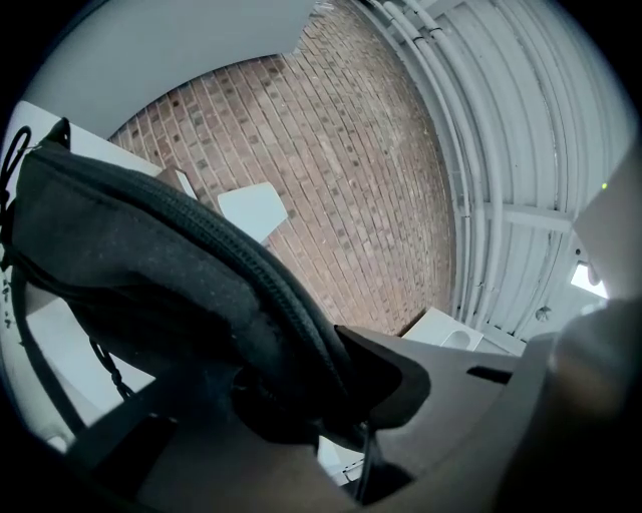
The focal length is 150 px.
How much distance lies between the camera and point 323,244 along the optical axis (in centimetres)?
75.2

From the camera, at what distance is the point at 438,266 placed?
4.075ft

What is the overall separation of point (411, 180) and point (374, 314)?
973 mm

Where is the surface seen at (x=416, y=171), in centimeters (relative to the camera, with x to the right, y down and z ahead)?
(66.5, -58.6, 88.4)

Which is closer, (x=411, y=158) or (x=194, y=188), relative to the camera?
(x=194, y=188)

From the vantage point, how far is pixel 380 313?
1.050m

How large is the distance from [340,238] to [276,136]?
22.60 inches

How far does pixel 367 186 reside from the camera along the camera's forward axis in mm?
768

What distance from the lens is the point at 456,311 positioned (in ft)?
5.855

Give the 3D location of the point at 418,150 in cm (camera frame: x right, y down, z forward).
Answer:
(69.8, -75.5, 85.6)

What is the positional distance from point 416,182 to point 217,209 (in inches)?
47.16

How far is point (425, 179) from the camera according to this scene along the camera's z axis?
3.068ft

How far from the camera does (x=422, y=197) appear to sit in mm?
958

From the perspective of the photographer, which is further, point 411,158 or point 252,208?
point 411,158

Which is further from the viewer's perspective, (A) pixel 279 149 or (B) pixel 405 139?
(B) pixel 405 139

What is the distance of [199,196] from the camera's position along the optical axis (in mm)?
499

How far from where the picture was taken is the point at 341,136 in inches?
25.59

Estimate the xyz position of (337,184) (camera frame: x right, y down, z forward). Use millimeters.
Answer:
(77, -347, 704)

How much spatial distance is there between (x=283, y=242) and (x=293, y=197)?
208 millimetres

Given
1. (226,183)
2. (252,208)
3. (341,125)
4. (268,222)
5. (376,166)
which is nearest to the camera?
(252,208)

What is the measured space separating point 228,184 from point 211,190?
75 millimetres

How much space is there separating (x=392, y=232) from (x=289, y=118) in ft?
2.786

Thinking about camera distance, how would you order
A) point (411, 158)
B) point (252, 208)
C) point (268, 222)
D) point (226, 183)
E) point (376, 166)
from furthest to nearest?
point (411, 158) > point (376, 166) > point (226, 183) > point (268, 222) > point (252, 208)
